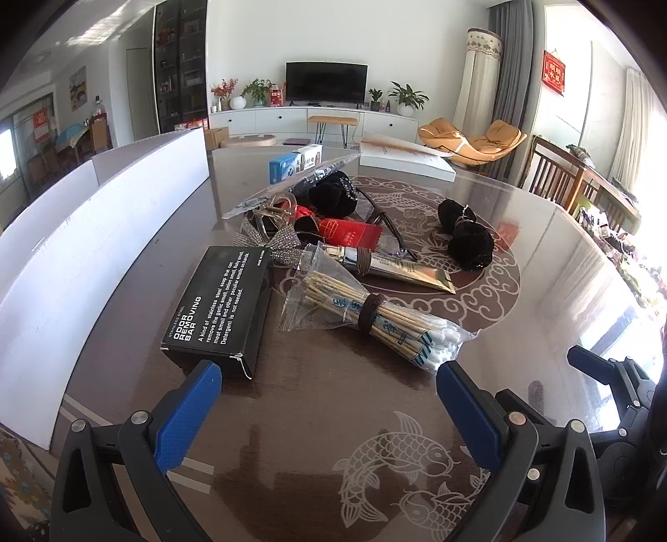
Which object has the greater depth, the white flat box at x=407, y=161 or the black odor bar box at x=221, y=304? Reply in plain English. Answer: The farther one is the white flat box.
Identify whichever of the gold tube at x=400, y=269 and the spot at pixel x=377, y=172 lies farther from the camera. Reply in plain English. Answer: I'd go with the spot at pixel x=377, y=172.
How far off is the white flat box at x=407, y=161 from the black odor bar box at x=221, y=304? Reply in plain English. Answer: That's roughly 464 millimeters.
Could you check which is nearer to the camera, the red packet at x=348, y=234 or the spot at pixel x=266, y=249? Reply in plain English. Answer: I'd say the spot at pixel x=266, y=249.
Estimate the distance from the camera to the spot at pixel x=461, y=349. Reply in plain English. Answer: About 185 millimeters from the camera.
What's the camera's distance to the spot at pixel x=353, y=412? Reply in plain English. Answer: I'd say 150 millimeters.
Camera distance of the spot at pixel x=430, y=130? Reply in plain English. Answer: 1792 millimeters or so.
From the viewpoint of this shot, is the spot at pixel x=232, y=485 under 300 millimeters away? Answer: Yes
